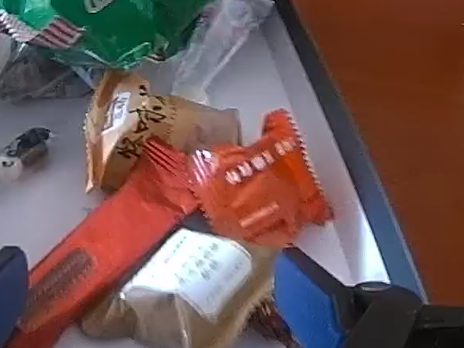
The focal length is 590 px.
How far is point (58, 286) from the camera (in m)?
0.214
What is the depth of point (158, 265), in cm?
21.4
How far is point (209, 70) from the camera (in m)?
0.331
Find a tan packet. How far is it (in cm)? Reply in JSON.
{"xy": [196, 291], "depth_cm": 20.1}
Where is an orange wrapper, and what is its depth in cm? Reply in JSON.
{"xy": [258, 191], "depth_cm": 24.2}
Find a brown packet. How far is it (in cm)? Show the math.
Position in the image: (122, 117)
Opposite edges: (84, 131), (239, 126)
Span in the image = sqrt((239 - 84)^2 + (131 - 126)^2) = 155 px
Physical span ≈ 7.3 cm
Depth = focal length * physical span / span in the image = 590 * 7.3 / 155 = 27.8 cm
